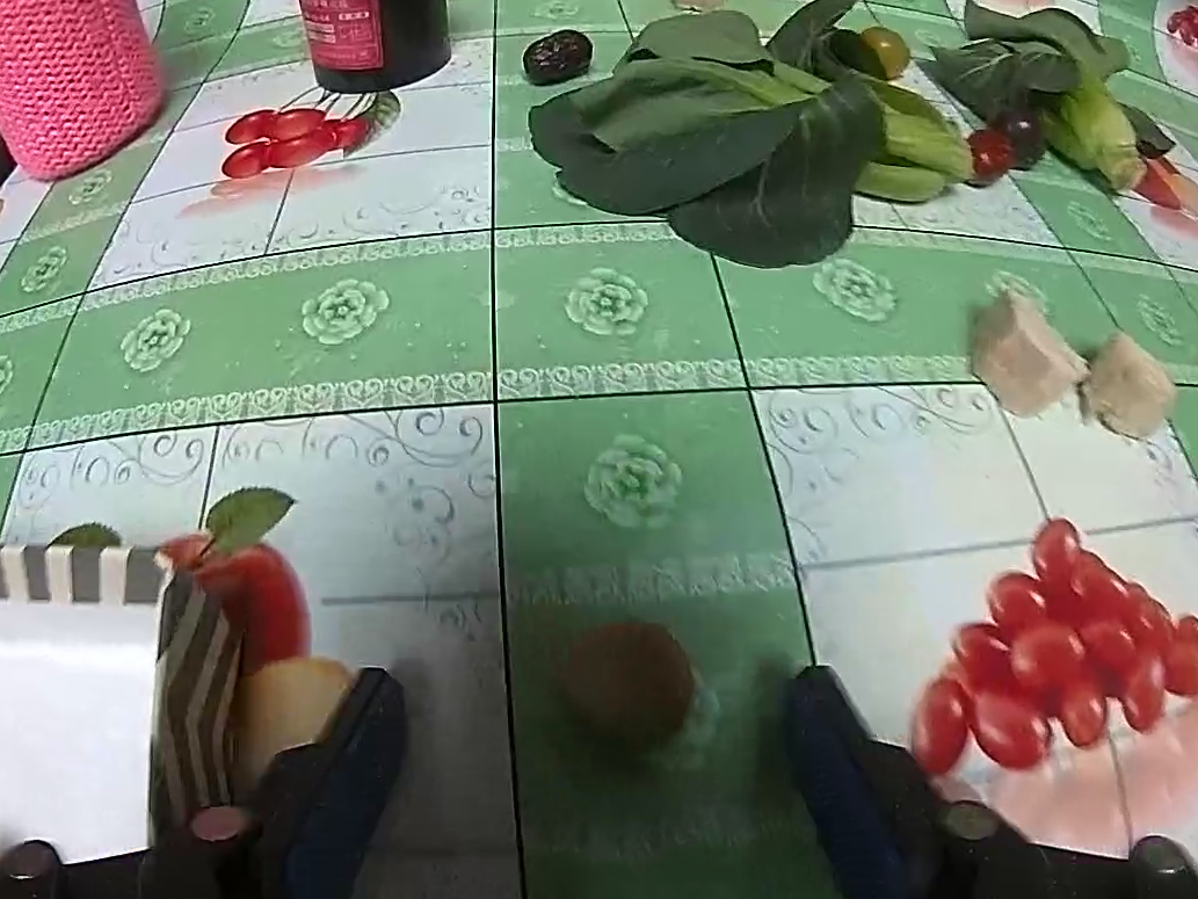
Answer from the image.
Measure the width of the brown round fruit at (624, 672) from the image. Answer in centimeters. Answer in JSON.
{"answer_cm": 2.2}
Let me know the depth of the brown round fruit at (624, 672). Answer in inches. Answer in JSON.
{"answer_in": 4.4}
